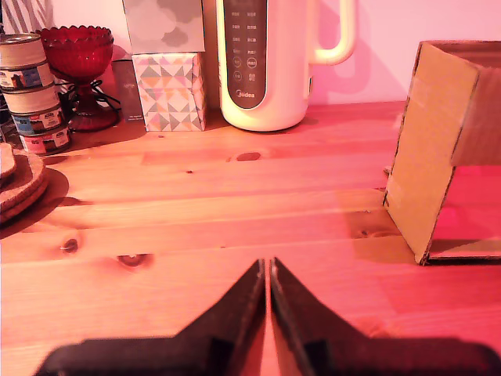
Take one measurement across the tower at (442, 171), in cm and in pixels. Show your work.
Actual size: about 19.5 cm
Edges: (442, 41), (442, 259)
Apparent size = 259 - 41 = 218 px
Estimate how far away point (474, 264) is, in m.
0.317
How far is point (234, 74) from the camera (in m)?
0.527
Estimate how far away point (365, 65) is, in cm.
68.9
